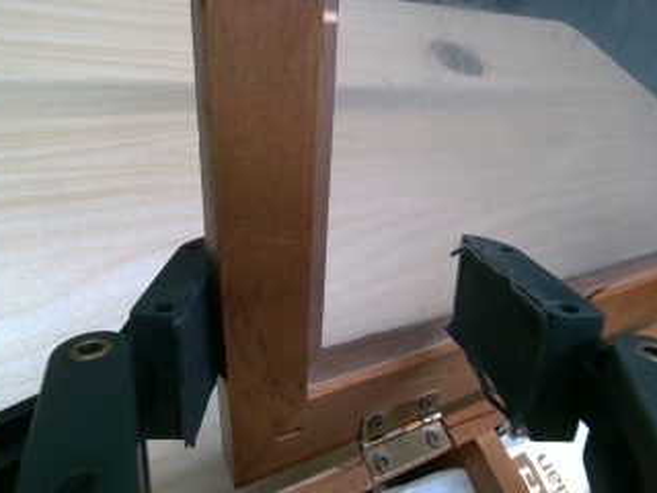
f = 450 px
Distance of the surface at (561, 393) from the lens?
Answer:
7.2 cm.
Distance of the surface at (159, 138) from the lens?
Answer:
20.7 cm.
Distance of the surface at (280, 181) from the lens?
Answer:
6.6 cm.
